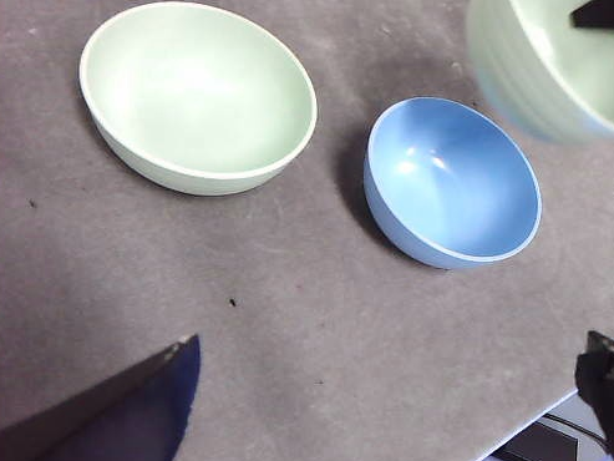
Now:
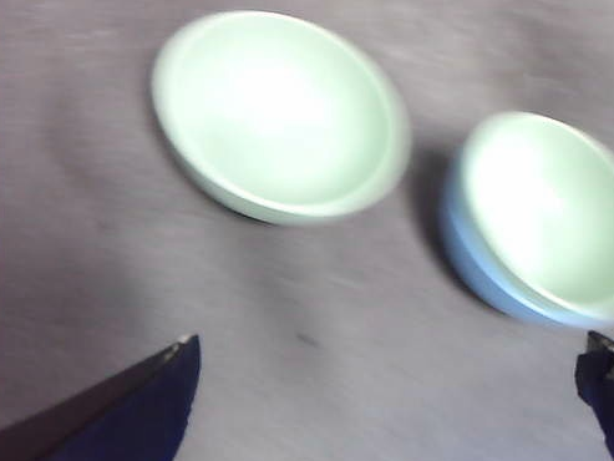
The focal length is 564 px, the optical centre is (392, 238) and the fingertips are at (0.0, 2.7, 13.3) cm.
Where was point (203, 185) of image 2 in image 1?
[133, 163]
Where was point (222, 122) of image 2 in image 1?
[151, 107]
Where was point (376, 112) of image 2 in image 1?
[299, 90]
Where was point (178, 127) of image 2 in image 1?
[108, 113]
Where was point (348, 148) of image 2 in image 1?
[274, 124]
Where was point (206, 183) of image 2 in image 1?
[136, 162]
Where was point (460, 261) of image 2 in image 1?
[383, 222]
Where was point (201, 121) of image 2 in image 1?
[129, 105]
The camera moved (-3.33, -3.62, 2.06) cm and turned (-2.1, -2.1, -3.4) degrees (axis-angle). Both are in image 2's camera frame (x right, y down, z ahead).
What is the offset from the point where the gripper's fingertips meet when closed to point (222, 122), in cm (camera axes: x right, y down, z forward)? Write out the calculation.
Same point in image 1: (151, 107)
Lens distortion: small
Without the rotation = (151, 107) rotated by (2.1, 2.1, 3.4) degrees = (182, 74)
Shift in y = 74 - 122 = -48 px
Pixels from centre = 74 - 238 = -164 px
Depth = (focal length × move down - pixels from centre × move ahead) / shift = (564 × (-3.62) - (-164) × 2.06) / (-48) = (-2041.68 - (-337.84)) / (-48) = -1703.84 / (-48) = 35.5 cm
Right of the camera = (x - centre x) × depth / focal length = (222 - 392) × 35.5 / 564 = -10.7 cm
Down from the camera = (y - centre y) × depth / focal length = (122 - 238) × 35.5 / 564 = -7.3 cm
Offset = (right, down, depth) - fingertips = (-10.7, -7.3, 35.5) - (0.0, 2.7, 13.3) = (-10.7, -10.0, 22.2) cm
Would the fingertips close on that exact spot? no
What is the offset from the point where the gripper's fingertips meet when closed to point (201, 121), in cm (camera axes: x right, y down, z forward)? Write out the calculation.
Same point in image 1: (129, 105)
Lens distortion: small
Without the rotation = (129, 105) rotated by (2.1, 2.1, 3.4) degrees = (160, 71)
Shift in y = 71 - 121 = -50 px
Pixels from centre = 71 - 238 = -167 px
Depth = (focal length × move down - pixels from centre × move ahead) / shift = (564 × (-3.62) - (-167) × 2.06) / (-50) = (-2041.68 - (-344.02)) / (-50) = -1697.66 / (-50) = 34.0 cm
Right of the camera = (x - centre x) × depth / focal length = (201 - 392) × 34.0 / 564 = -11.5 cm
Down from the camera = (y - centre y) × depth / focal length = (121 - 238) × 34.0 / 564 = -7.1 cm
Offset = (right, down, depth) - fingertips = (-11.5, -7.1, 34.0) - (0.0, 2.7, 13.3) = (-11.5, -9.8, 20.7) cm
Would the fingertips close on that exact spot? no
